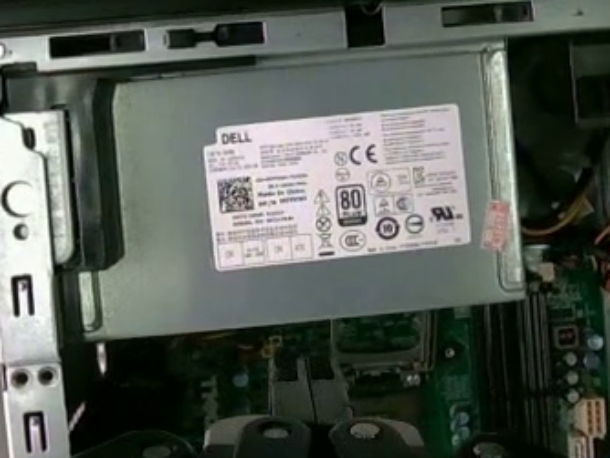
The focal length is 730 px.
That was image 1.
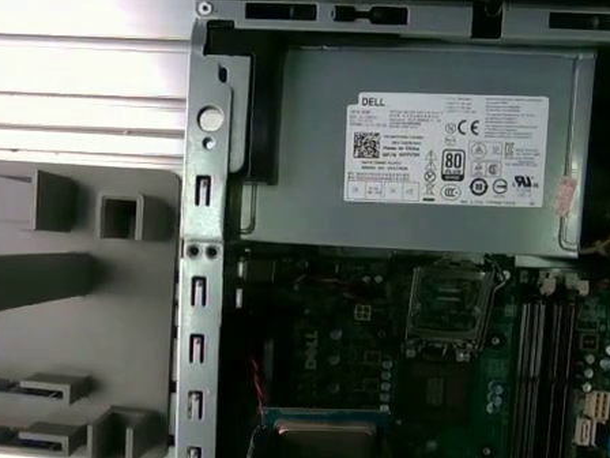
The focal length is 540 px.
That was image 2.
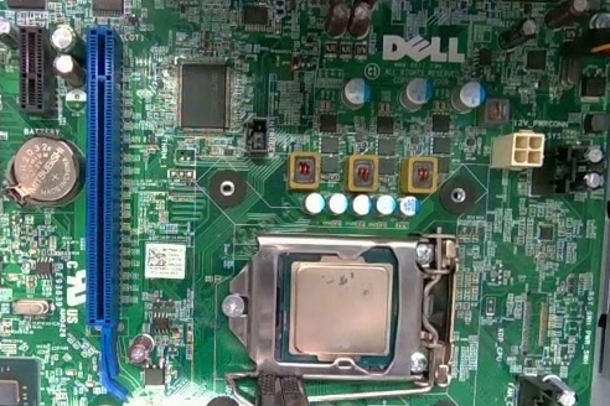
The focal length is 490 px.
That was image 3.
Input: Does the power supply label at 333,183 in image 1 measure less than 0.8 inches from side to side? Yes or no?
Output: No
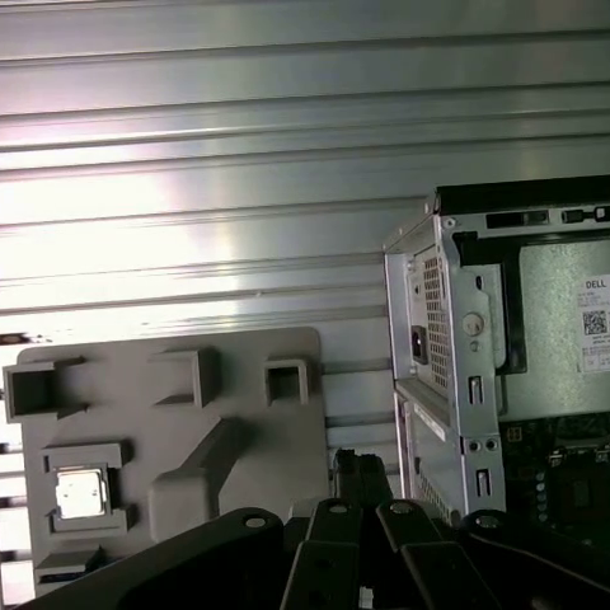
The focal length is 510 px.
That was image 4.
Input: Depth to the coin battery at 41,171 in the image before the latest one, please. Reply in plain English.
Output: The coin battery at 41,171 in the image before the latest one lies at roughly 6.0 inches from the camera.
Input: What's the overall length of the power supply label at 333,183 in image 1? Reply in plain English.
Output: The longest visible dimension of the power supply label at 333,183 in image 1 is 3.1 inches.
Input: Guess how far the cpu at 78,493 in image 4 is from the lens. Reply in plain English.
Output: The camera is separated from the cpu at 78,493 in image 4 by 13.7 inches.
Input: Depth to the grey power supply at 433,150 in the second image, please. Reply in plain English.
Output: The distance between the lens and the grey power supply at 433,150 in the second image is 8.3 inches.
